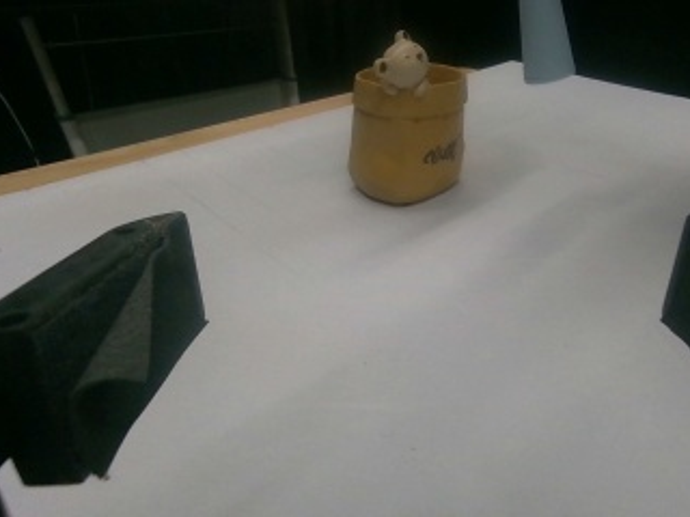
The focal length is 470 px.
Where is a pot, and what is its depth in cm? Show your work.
Location: (406, 134)
Opposite edges: (351, 116), (463, 120)
Size in pixels = √((463 − 351)² + (120 − 116)²) = 112 px
Real size ≈ 10.7 cm
Depth = focal length × real size / size in pixels = 470 × 10.7 / 112 = 44.9 cm
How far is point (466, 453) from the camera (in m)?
0.230
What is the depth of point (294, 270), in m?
0.355
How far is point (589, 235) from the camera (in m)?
0.402
